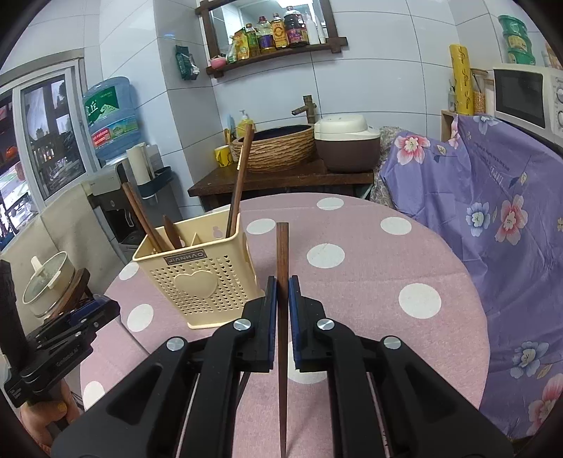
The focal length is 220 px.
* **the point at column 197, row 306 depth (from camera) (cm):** 27.5
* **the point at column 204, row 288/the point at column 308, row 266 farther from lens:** point at column 308, row 266
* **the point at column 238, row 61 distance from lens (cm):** 85.5
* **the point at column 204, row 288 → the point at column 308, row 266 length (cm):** 19.3
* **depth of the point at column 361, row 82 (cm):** 86.8
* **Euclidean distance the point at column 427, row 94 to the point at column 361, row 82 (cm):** 37.8
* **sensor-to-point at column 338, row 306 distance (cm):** 29.4
